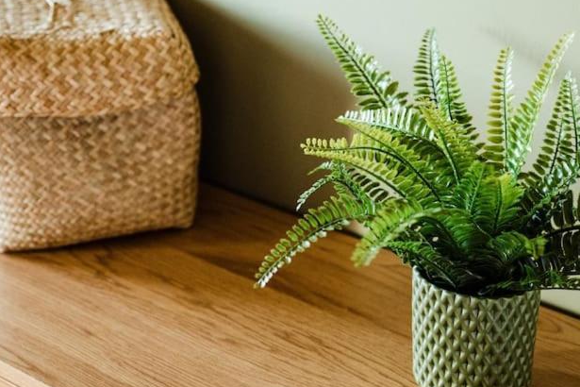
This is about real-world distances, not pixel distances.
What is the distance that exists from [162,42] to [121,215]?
0.74 feet

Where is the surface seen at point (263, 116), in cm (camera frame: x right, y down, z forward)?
(-4, -10, 146)

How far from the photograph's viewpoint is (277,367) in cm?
113

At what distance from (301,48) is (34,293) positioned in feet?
1.47

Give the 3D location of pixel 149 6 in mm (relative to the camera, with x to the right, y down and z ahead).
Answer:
(-179, -239, 1375)

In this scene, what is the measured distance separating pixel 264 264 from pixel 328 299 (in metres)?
0.26

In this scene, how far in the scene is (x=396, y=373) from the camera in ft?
3.66

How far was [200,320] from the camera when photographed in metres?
1.21

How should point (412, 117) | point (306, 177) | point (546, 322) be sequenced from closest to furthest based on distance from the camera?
point (412, 117), point (546, 322), point (306, 177)

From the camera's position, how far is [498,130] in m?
1.04

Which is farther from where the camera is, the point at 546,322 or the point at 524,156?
the point at 546,322

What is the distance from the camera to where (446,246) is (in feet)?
3.32

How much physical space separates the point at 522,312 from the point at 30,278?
0.60 m

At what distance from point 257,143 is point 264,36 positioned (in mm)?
154

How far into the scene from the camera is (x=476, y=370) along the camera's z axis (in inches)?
40.6

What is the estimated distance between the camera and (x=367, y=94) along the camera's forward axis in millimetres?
1087

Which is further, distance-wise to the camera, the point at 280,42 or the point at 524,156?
the point at 280,42

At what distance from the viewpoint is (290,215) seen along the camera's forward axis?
1.46 metres

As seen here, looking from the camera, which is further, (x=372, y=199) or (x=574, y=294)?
(x=574, y=294)

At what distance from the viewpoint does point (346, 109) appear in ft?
4.46

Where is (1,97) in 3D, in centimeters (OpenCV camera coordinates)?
(-34, -11, 125)

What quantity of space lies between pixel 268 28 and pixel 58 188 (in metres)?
0.34

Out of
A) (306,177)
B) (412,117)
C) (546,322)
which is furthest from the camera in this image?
(306,177)
